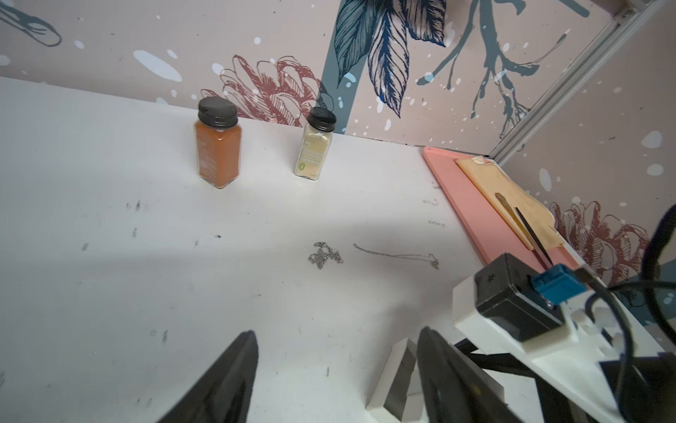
is the spot at pixel (349, 128) nearer to camera compared to the spot at pixel (407, 332)
Return JSON. -> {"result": false}
Looking at this photo, what's the depth of the spot at pixel (103, 230) (centimeters)? Return JSON. -> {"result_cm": 25.6}
How far from the camera would you say the spot at pixel (457, 31) is (centimeters)? Return JSON. -> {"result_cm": 49.7}
